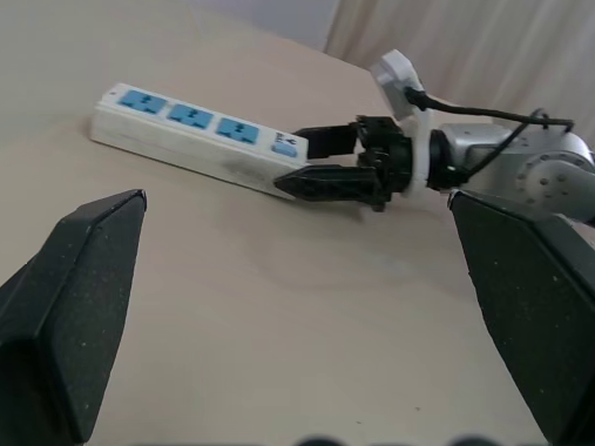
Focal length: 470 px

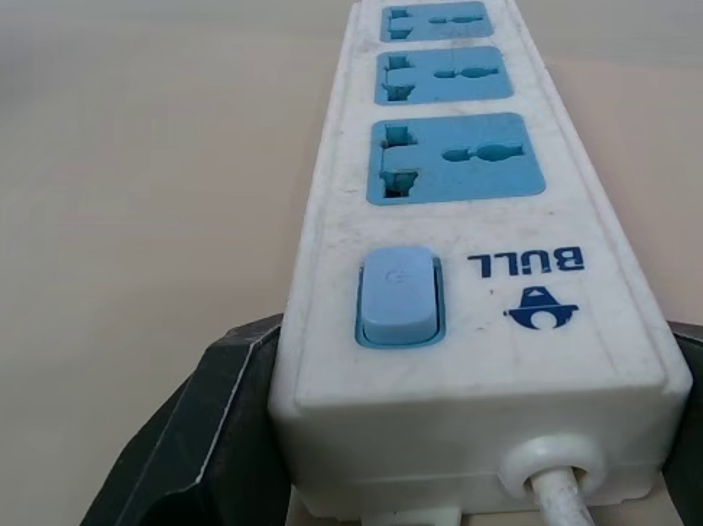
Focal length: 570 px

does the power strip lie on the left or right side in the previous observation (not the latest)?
Left
